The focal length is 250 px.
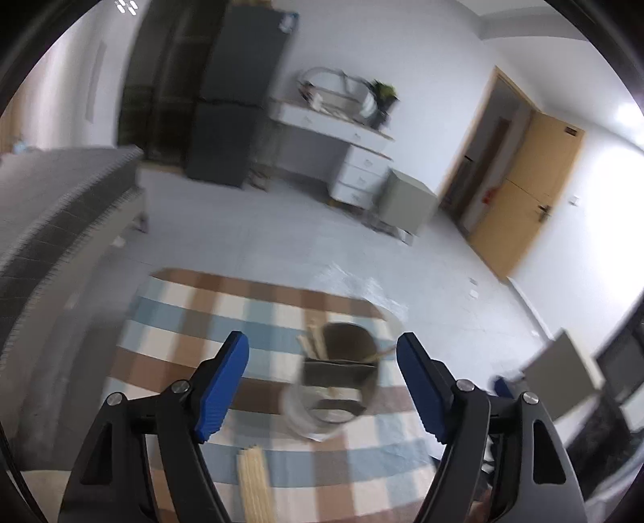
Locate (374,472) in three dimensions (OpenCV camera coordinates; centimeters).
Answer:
(9.0, 33.8, 31.6)

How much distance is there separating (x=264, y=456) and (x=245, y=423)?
6.1 centimetres

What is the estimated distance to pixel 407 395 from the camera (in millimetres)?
464

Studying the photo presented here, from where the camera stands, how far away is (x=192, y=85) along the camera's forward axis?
3.928ft

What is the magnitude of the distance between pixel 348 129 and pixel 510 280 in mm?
2304

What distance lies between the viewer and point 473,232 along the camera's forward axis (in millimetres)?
2695

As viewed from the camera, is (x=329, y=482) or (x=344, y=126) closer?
(x=329, y=482)

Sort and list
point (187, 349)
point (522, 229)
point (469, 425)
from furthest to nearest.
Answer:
point (522, 229)
point (187, 349)
point (469, 425)

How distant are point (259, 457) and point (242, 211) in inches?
56.43

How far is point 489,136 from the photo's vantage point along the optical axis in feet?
9.577

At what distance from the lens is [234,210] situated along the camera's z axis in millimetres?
1470

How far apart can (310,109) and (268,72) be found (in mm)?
403

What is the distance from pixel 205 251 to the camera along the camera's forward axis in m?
1.102

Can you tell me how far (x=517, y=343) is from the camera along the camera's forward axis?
55.92 inches

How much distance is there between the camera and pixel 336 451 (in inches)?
13.21

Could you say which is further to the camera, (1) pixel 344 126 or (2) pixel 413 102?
(2) pixel 413 102

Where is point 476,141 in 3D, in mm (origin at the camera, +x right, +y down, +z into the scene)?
(2552, -2192, 3048)

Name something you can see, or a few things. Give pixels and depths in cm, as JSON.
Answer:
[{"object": "holder cup", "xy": [334, 386], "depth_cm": 33.4}, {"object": "checked tablecloth", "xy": [225, 321], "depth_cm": 46.6}]
